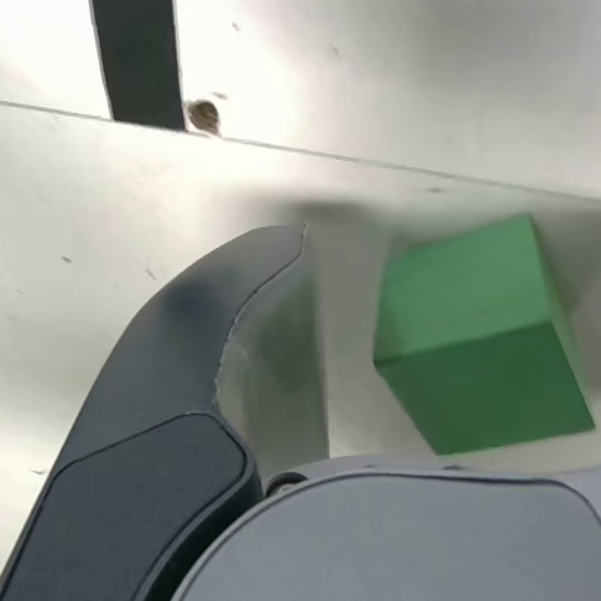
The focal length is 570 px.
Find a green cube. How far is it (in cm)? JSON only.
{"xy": [474, 342], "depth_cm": 12.2}
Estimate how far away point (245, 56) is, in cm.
13.1
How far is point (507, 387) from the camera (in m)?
0.13
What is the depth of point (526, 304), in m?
0.12
